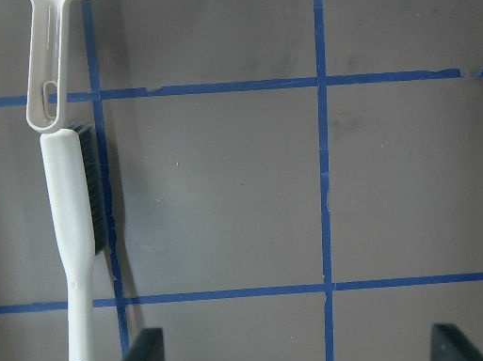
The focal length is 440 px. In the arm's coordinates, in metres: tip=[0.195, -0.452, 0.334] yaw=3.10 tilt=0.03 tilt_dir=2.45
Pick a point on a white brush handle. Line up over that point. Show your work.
White brush handle: at (60, 147)
Where the gripper would land: (268, 196)
Error right in the picture ≈ -0.201 m
Error up in the picture ≈ 0.063 m
Picture right, in the arm's axes = (cos(yaw), sin(yaw)) = (cos(3.10), sin(3.10)) = (-0.999, 0.042)
Picture up, in the arm's axes = (-sin(yaw), cos(yaw)) = (-0.042, -0.999)
Move = error right × picture right + error up × picture up = -0.201 × (-0.999, 0.042) + 0.063 × (-0.042, -0.999) = (0.198, -0.071) m
New position = tip + move = (0.195, -0.452) + (0.198, -0.071) = (0.393, -0.523) m
Distance to move = √(0.198² + (-0.071)²) = 0.210 m
Lined up already (within 0.02 m)? 0.210 ≥ 0.02, so no
